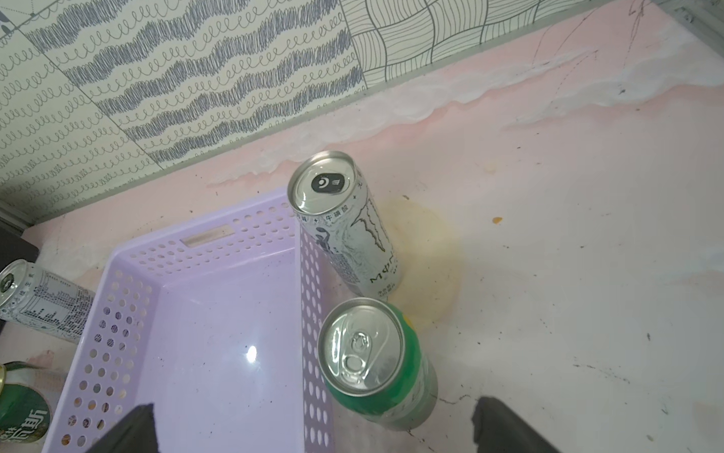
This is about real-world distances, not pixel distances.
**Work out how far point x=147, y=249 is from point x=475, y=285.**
36.1cm

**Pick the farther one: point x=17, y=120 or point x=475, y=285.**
point x=17, y=120

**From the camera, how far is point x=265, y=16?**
44.1cm

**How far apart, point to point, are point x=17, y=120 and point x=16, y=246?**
21.1cm

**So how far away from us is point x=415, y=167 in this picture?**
41.7cm

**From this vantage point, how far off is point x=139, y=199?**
56.3cm

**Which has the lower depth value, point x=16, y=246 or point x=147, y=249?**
point x=147, y=249

